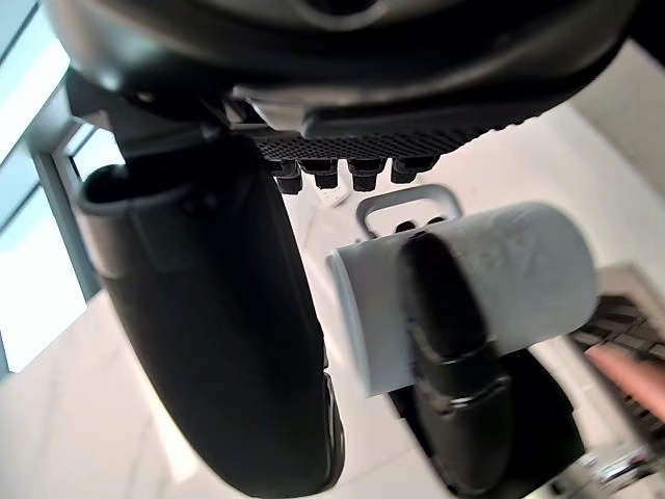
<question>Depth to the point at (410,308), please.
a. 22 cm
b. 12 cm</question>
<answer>b. 12 cm</answer>
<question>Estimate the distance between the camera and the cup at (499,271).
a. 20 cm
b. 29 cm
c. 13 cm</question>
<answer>c. 13 cm</answer>
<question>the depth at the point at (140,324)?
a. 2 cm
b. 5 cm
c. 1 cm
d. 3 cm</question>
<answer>b. 5 cm</answer>
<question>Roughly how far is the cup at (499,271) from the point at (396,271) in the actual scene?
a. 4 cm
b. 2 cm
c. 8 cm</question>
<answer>a. 4 cm</answer>
